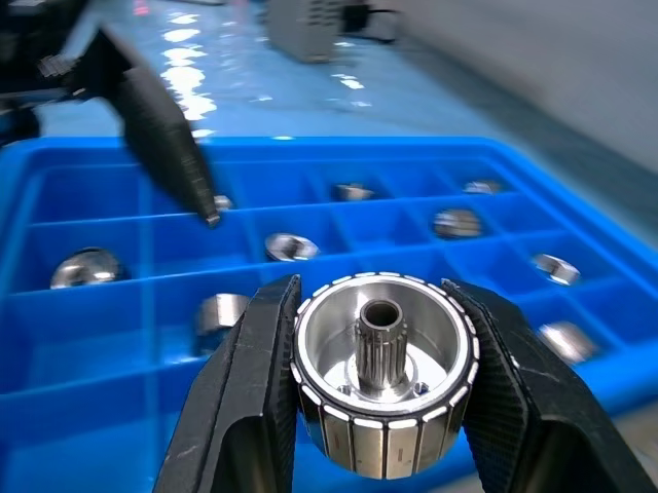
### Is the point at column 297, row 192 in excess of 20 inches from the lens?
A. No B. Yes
A. No

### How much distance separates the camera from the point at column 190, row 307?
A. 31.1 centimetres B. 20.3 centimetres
B. 20.3 centimetres

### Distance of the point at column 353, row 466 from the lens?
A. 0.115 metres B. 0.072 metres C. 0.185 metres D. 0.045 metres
B. 0.072 metres

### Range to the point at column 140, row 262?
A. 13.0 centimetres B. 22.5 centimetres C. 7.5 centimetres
B. 22.5 centimetres

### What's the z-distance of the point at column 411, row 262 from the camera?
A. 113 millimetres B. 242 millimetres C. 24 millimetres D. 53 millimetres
B. 242 millimetres

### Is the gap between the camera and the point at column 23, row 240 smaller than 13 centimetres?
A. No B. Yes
A. No

